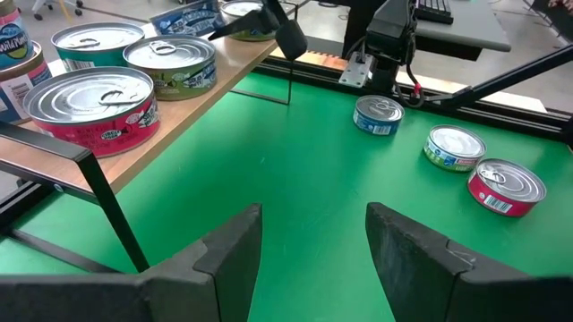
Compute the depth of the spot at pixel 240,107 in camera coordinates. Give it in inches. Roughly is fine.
Around 21 in.
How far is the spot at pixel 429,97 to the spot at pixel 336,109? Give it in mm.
Around 194 mm.
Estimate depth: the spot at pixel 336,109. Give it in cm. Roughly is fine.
Around 56 cm.
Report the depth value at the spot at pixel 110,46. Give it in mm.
Around 285 mm.
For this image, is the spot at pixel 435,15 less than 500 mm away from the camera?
Nope.
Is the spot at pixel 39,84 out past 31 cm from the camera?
Nope.
